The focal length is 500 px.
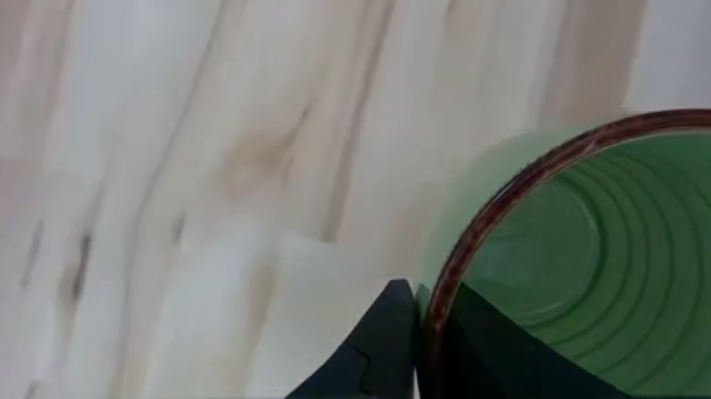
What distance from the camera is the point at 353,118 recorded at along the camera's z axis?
21.0 cm

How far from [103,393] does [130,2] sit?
162 mm

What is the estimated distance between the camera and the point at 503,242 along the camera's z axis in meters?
0.149

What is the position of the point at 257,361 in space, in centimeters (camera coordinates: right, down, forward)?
(-4.0, 6.7, 20.4)

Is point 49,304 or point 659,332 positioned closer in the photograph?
point 659,332

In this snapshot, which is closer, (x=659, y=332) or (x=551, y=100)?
(x=659, y=332)

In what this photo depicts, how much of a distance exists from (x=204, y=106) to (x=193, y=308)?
0.274 ft

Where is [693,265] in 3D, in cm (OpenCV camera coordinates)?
(8.6, 1.7, 12.1)

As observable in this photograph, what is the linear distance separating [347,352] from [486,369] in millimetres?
20

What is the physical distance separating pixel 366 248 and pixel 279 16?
0.104 m

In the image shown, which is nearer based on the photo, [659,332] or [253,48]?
[659,332]

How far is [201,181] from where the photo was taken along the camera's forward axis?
8.19 inches

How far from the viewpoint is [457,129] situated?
210 mm

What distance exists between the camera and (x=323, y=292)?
0.206 meters

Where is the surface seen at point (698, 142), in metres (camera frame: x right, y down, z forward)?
(0.071, -0.012, 0.100)

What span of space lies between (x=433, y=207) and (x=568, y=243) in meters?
0.071

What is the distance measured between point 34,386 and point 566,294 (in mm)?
208

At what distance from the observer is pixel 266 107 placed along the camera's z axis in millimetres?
210

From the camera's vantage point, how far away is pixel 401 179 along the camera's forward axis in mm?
209

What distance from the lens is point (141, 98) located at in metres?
0.210

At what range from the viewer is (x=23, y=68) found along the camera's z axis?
8.27 inches
